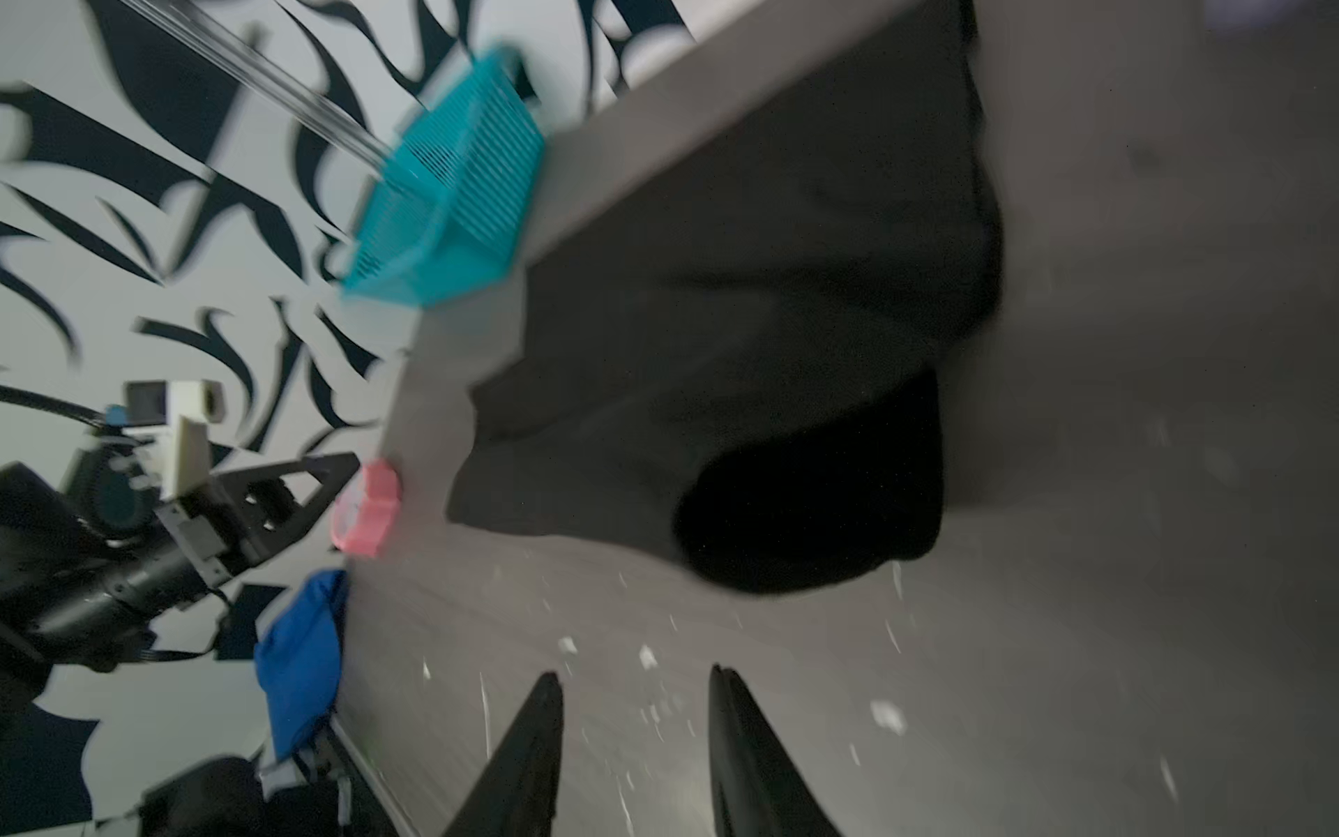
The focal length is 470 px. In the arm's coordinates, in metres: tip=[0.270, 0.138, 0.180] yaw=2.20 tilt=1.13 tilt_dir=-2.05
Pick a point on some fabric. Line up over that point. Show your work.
Fabric: pixel (769, 239)
Spot straight below the gripper: (892, 682)
Offset right in the picture: about -0.013 m
Offset up in the picture: about 0.238 m
Picture right, in the arm's axes = (cos(yaw), sin(yaw)) = (cos(2.20), sin(2.20)) = (-0.589, 0.808)
Picture up, in the arm's axes = (-sin(yaw), cos(yaw)) = (-0.808, -0.589)
Move = offset right * picture right + offset up * picture up = -0.013 * (-0.589, 0.808) + 0.238 * (-0.808, -0.589) = (-0.185, -0.151) m
Goal = tip + move = (0.270, 0.138) + (-0.185, -0.151) = (0.085, -0.013) m
Length of the move = sqrt((-0.185)^2 + (-0.151)^2) = 0.239 m
Lined up before the move (within 0.02 m)? 0.239 >= 0.02, so no
